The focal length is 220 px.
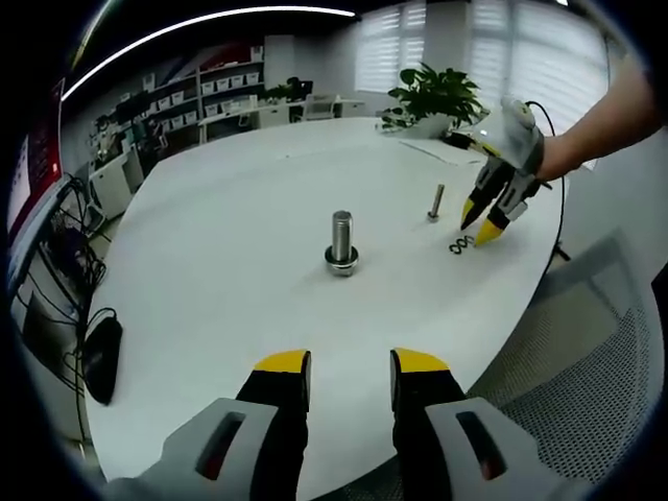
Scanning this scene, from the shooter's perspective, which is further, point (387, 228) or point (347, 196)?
point (347, 196)

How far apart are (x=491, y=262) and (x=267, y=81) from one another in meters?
5.511

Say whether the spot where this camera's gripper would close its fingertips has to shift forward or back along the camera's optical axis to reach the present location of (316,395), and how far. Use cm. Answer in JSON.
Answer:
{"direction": "forward", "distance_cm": 2.4}

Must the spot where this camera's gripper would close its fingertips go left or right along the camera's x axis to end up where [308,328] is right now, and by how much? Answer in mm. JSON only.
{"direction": "left", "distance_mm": 32}

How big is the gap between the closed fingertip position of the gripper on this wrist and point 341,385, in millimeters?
62

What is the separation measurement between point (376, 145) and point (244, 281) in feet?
1.967

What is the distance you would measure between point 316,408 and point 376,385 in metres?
0.051

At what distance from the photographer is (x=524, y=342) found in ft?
0.567

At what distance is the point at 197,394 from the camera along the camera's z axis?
131mm

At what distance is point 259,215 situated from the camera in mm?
325

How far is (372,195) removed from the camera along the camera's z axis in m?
0.379

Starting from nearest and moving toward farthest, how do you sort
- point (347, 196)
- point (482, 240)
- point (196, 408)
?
point (196, 408) → point (482, 240) → point (347, 196)

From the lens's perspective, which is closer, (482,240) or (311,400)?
(311,400)

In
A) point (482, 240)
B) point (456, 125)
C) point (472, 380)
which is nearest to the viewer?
point (472, 380)

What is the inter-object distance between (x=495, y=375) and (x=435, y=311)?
95mm

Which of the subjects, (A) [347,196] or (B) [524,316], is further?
(A) [347,196]

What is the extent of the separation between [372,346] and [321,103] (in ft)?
10.221

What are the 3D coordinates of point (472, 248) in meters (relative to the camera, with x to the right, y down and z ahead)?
(0.182, -0.008, 0.283)

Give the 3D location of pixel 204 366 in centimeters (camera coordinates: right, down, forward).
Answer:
(-12.9, 10.2, 15.2)

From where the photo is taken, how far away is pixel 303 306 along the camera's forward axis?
0.210m

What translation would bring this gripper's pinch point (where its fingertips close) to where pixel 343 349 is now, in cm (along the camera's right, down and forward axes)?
(0.1, 3.1, 5.5)

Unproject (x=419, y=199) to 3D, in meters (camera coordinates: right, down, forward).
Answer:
(0.132, -0.099, 0.377)

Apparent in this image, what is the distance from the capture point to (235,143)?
0.708 m

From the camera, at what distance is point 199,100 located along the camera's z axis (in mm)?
3123

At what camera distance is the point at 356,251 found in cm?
24.3

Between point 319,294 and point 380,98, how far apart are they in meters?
4.346

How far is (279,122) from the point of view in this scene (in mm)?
2385
